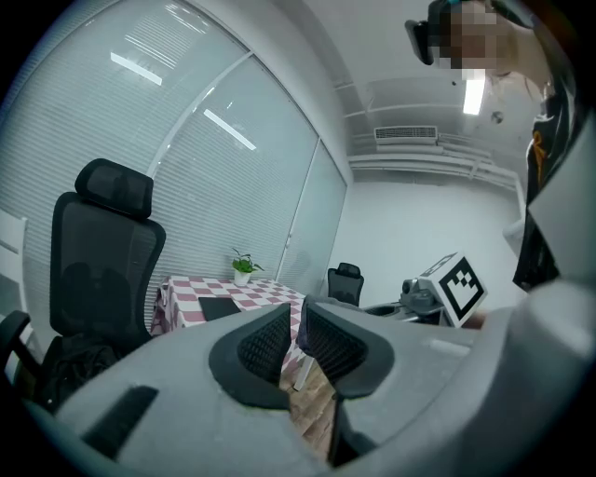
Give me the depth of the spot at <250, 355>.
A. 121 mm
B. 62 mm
B

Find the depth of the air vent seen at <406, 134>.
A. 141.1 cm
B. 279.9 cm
A

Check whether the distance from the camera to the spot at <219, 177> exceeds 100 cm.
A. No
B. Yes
A

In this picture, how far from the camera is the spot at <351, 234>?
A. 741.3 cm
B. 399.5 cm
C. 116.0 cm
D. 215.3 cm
D

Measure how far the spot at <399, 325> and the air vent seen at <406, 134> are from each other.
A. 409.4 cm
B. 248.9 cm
B

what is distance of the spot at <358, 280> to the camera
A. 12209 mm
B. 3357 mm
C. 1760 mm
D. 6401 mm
C

